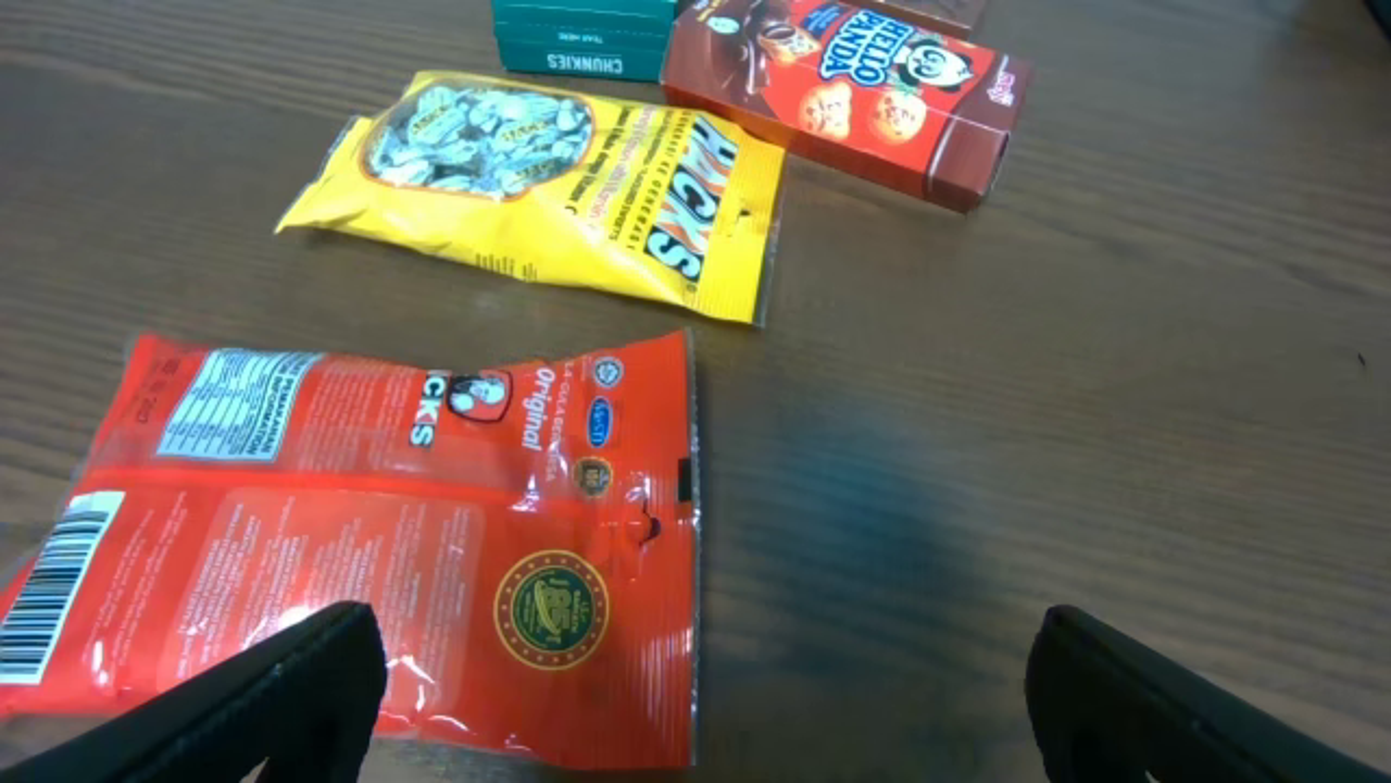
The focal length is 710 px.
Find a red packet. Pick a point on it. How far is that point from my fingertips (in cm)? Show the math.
Where the fingertips would meet: at (694, 642), depth ≈ 9.5 cm
Red packet: at (392, 542), depth ≈ 16.3 cm
Forward = object depth − fingertip depth = 16.3 − 9.5 = 6.8 cm
Right of the fingertips ≈ -7.1 cm
Down from the fingertips ≈ 0.1 cm
Straight-line distance = √(forward² + right² + down²) = √(6.8² + (-7.1)² + 0.1²) = 9.8 cm
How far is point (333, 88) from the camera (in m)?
0.308
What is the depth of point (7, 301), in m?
0.234
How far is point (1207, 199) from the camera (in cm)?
31.1
